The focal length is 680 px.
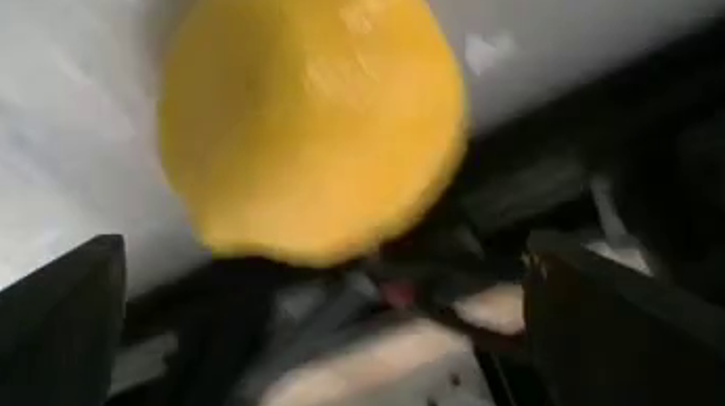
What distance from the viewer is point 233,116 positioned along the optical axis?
0.110 metres

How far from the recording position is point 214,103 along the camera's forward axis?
11.2cm

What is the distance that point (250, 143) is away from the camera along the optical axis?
109 millimetres

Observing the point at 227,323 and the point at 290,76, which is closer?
the point at 290,76

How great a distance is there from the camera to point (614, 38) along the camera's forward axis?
0.595 feet

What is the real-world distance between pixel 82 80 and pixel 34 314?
0.235 ft

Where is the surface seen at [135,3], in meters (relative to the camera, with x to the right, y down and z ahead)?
(-0.042, -0.037, 0.119)

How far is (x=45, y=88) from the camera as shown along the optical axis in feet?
0.425

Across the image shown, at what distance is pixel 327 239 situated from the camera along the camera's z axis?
12.4 centimetres

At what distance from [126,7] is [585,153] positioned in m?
0.131

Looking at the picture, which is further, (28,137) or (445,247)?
(445,247)

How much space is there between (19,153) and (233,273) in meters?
0.074

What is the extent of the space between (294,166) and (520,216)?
0.113 metres

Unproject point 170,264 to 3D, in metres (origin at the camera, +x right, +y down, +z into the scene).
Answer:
(-0.060, 0.019, 0.208)

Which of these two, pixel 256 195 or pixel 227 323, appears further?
pixel 227 323

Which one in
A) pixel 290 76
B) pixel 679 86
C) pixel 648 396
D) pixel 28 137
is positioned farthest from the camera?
pixel 679 86

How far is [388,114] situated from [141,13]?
5.1cm

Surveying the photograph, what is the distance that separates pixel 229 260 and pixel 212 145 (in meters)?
0.093

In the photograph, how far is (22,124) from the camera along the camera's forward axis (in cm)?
13.6

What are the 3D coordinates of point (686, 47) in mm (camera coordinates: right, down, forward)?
(87, -42, 192)

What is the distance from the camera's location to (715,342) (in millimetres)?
75

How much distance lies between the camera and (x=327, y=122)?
0.107 metres

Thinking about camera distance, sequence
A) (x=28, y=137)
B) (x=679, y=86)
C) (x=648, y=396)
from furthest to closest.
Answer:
(x=679, y=86), (x=28, y=137), (x=648, y=396)
